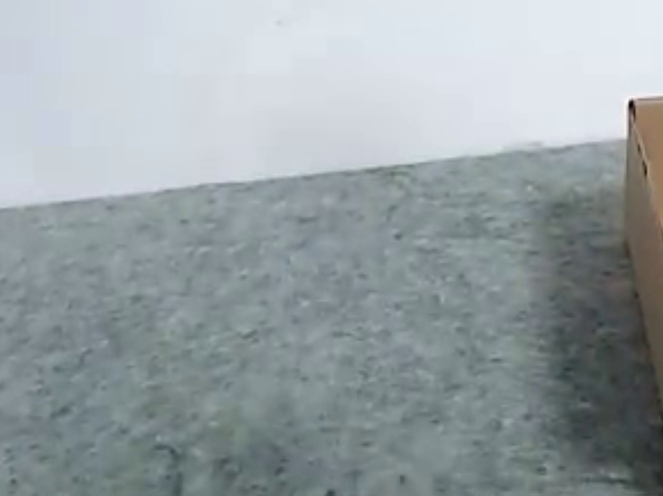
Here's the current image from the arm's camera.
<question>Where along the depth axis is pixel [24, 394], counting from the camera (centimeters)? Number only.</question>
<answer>36.1</answer>
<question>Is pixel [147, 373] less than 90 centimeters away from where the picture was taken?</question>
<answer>yes</answer>
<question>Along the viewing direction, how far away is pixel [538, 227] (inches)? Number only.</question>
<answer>15.9</answer>
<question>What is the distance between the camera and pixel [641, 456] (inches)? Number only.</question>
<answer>11.2</answer>
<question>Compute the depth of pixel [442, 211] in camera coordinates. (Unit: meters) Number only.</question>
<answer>0.426</answer>
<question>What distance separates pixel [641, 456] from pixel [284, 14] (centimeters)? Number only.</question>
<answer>24.7</answer>
